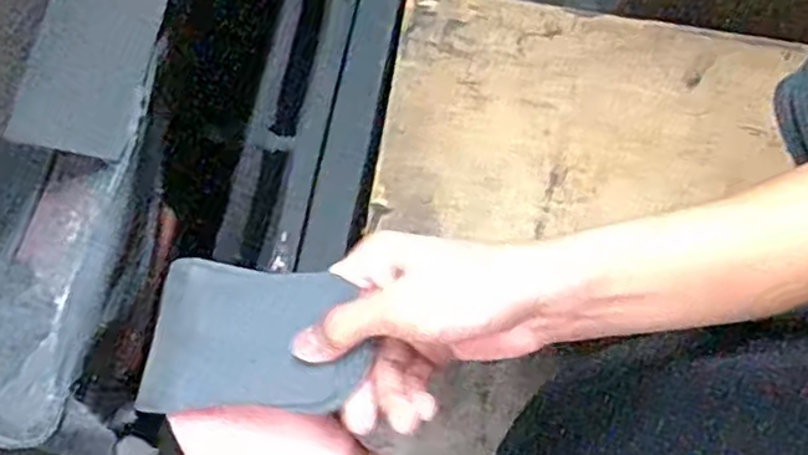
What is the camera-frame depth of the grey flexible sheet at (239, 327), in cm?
44.4
